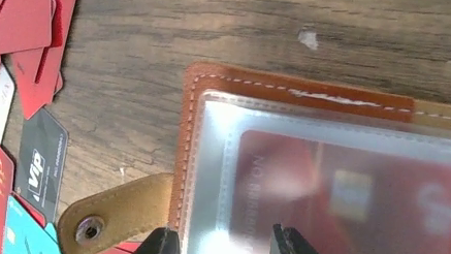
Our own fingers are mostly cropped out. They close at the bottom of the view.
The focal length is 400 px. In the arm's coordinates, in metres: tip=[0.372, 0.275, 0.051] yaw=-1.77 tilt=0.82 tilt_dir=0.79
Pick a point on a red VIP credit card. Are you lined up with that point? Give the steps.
Red VIP credit card: pixel (390, 219)
Going straight down, the gripper lands at: (239, 245)
Error right in the picture: about 0.033 m
Error up in the picture: about 0.011 m
Picture right, in the arm's axes = (cos(yaw), sin(yaw)) = (cos(-1.77), sin(-1.77)) = (-0.198, -0.980)
Picture up, in the arm's axes = (-sin(yaw), cos(yaw)) = (0.980, -0.198)
Move = error right * picture right + error up * picture up = 0.033 * (-0.198, -0.980) + 0.011 * (0.980, -0.198) = (0.004, -0.035) m
New position = tip + move = (0.372, 0.275) + (0.004, -0.035) = (0.376, 0.240) m
Distance to move = sqrt(0.004^2 + (-0.035)^2) = 0.035 m
Lined up (within 0.02 m)? 0.035 >= 0.02, so no
